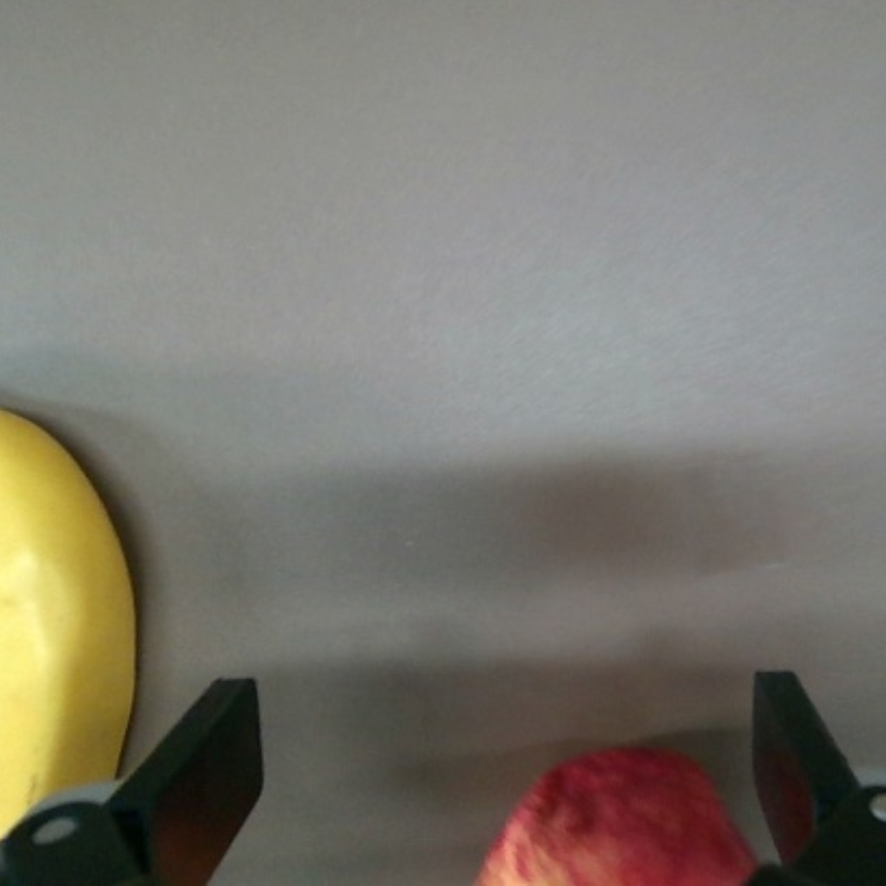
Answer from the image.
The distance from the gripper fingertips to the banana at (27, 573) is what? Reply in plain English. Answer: Distance from the fingertips to the banana at (27, 573): 12.8 cm.
